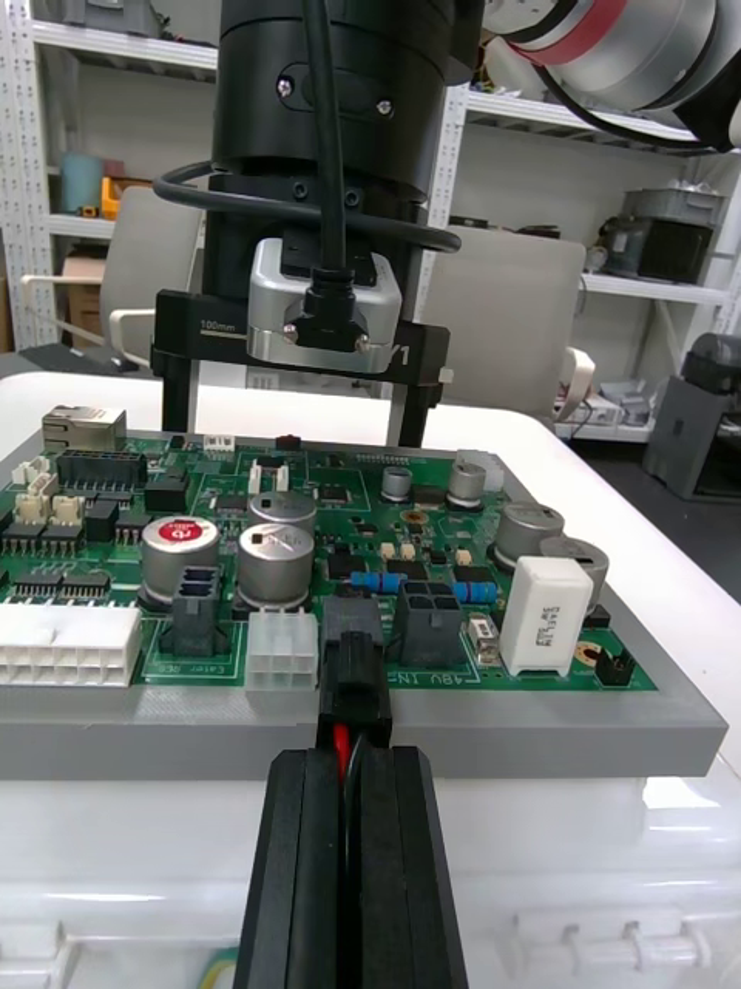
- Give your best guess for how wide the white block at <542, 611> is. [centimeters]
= 1.6
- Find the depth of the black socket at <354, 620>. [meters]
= 0.130
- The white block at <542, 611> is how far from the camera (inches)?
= 5.1
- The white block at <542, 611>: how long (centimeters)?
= 2.6
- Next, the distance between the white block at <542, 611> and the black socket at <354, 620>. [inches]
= 1.6
